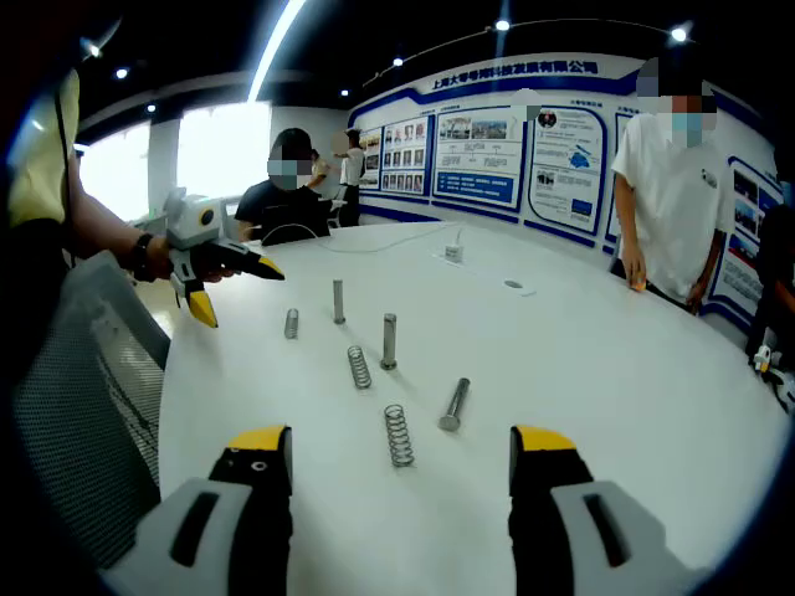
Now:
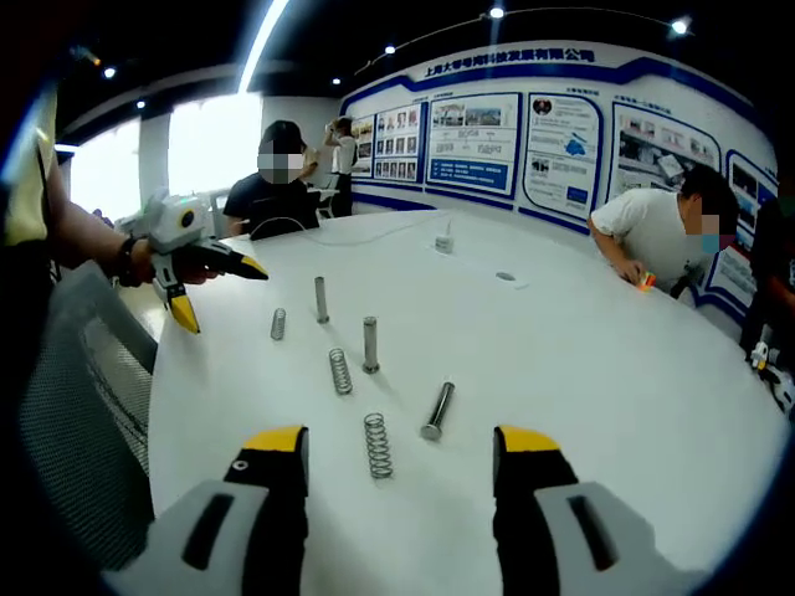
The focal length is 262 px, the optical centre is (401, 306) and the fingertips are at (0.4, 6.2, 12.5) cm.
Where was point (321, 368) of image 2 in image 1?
[338, 364]
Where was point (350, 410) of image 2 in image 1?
[370, 403]
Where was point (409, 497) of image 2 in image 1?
[426, 486]
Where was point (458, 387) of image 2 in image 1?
[472, 382]
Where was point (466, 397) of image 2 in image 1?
[479, 393]
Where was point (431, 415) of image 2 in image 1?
[449, 407]
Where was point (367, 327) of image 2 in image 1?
[387, 323]
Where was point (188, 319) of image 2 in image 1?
[206, 314]
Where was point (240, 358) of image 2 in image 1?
[255, 354]
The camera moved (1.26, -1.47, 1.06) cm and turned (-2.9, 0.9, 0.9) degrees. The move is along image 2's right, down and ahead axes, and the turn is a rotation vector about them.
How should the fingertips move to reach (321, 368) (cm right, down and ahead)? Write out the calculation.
Match in image 1: (338, 364)
Lens distortion: small
Without the rotation = (338, 364) rotated by (2.9, -0.9, -0.9) degrees = (335, 351)
Disparity in y = 351 - 368 = -17 px
Pixels from centre = 351 - 306 = 45 px
Depth = (focal length × move down - pixels from centre × move ahead) / disparity = (262 × (-1.47) - 45 × 1.06) / (-17) = (-385.14 - 47.7) / (-17) = -432.84 / (-17) = 25.5 cm
Right of the camera ≈ -8.3 cm
Down from the camera ≈ 6.3 cm
Offset = (right, down, depth) - fingertips = (-8.3, 6.3, 25.5) - (0.4, 6.2, 12.5) = (-8.7, 0.1, 13.0) cm
Between the fingers? no
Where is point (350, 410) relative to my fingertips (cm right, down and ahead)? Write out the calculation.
Match in image 1: (370, 403)
Lens distortion: too large to triangulate
Estimated depth ≈ 20.7 cm
Right of the camera ≈ -4.3 cm
Down from the camera ≈ 8.8 cm
Offset = (right, down, depth) - fingertips = (-4.3, 8.8, 20.7) - (0.4, 6.2, 12.5) = (-4.7, 2.6, 8.2) cm
Between the fingers? no
